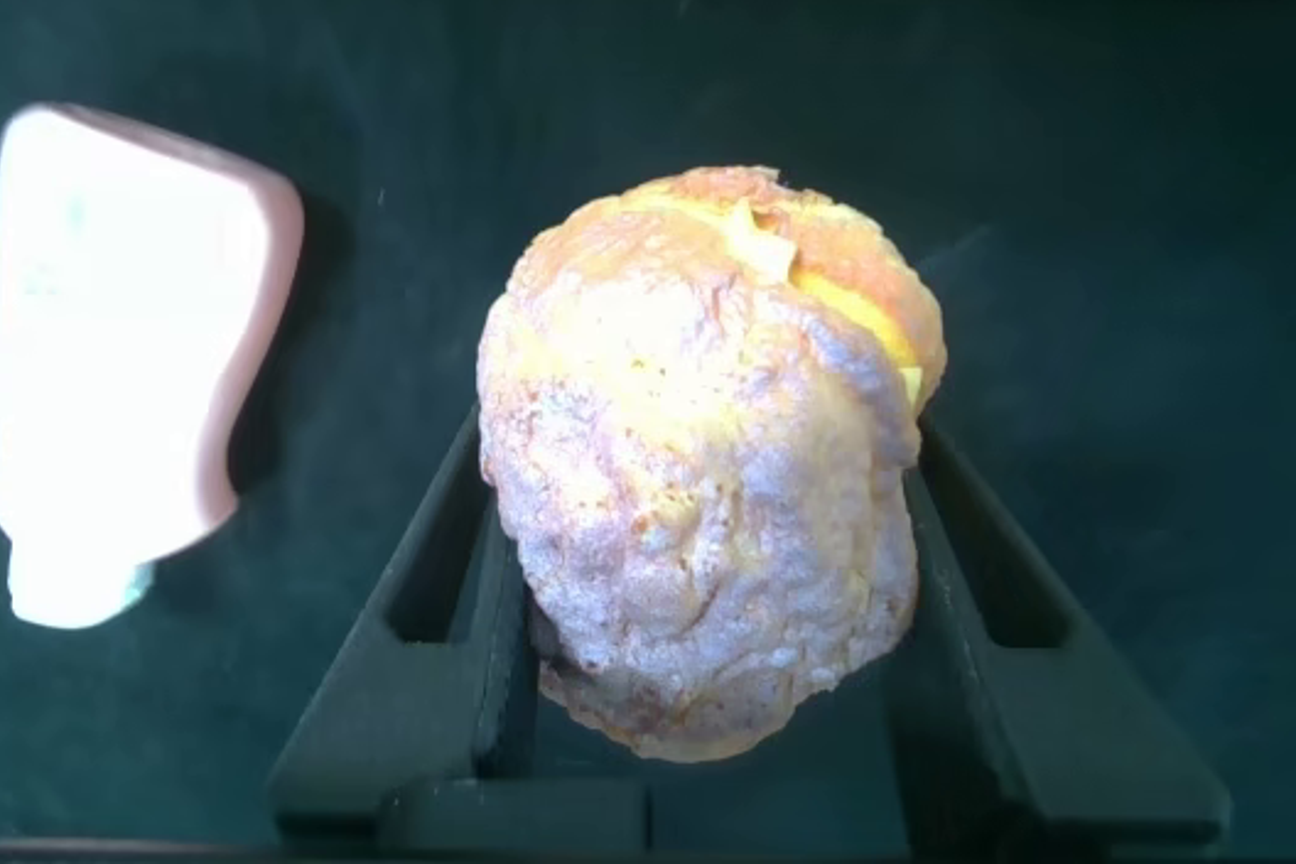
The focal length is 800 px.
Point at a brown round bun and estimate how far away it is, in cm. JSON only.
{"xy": [715, 349], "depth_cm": 8.0}
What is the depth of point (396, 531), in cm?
19.5
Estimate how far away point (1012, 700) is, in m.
0.071
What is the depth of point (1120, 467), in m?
0.184
